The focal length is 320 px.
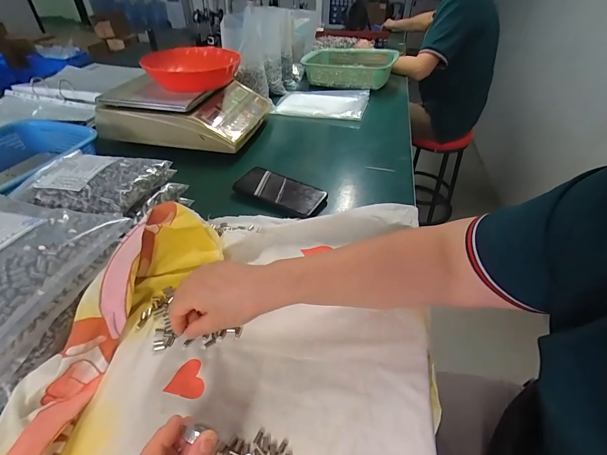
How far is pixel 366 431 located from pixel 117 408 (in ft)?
0.78

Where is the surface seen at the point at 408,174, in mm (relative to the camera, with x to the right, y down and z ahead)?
(217, -109, 660)

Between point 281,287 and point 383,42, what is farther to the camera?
point 383,42

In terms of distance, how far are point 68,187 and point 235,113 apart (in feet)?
1.33

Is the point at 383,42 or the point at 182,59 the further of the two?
the point at 383,42

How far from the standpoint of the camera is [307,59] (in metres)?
1.08

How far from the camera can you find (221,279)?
0.32m

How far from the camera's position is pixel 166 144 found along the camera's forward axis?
69.6cm

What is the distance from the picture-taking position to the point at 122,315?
36.5 centimetres

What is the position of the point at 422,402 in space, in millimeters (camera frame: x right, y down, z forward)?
(115, 169, 310)

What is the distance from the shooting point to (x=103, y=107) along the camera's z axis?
0.67 m

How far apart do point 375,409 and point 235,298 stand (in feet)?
0.56

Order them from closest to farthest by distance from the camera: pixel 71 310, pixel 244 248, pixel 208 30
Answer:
pixel 71 310 < pixel 244 248 < pixel 208 30

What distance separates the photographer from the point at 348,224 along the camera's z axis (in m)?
0.49

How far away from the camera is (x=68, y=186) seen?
42.7 centimetres

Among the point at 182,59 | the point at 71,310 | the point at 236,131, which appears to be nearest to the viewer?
the point at 71,310

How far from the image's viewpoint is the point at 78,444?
288 millimetres

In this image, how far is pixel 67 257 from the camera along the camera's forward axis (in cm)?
33.9

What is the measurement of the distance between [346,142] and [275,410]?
2.067 feet

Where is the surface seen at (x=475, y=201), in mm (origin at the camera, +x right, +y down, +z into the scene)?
(950, -143, 1769)

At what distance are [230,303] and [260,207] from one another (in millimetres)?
271

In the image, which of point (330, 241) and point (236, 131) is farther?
point (236, 131)

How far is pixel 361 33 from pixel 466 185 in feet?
3.07
